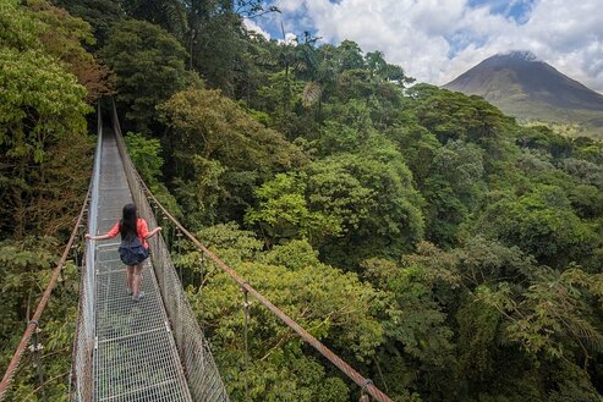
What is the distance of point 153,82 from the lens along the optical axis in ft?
30.4

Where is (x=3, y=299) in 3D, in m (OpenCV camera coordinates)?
(-2.99, 0.98, 3.95)

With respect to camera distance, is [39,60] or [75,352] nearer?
[75,352]

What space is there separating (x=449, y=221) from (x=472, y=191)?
155cm

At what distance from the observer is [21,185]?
5680 millimetres

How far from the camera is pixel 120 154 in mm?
8788

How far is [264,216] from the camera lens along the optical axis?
8.41 m

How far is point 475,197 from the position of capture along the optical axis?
13299mm

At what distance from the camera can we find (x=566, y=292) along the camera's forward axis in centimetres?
481

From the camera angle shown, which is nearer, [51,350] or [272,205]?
[51,350]

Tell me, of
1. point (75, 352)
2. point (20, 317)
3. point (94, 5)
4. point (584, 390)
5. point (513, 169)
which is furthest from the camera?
point (513, 169)

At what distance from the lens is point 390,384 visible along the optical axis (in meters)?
6.02

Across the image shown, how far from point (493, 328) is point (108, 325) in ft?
17.9

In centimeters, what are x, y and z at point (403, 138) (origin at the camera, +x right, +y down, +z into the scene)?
(436, -267, 1467)

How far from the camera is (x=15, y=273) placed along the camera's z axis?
401 cm

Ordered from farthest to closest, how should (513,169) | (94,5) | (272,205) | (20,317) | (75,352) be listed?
(513,169), (94,5), (272,205), (20,317), (75,352)

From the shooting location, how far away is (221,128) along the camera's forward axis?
7.94 metres

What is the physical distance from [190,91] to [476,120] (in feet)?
49.8

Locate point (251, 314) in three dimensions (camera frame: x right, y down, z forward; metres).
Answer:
(-0.59, 1.38, 4.55)

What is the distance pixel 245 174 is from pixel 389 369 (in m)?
5.26

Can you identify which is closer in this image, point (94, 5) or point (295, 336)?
point (295, 336)

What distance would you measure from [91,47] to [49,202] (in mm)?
7564

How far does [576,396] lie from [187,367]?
567 centimetres
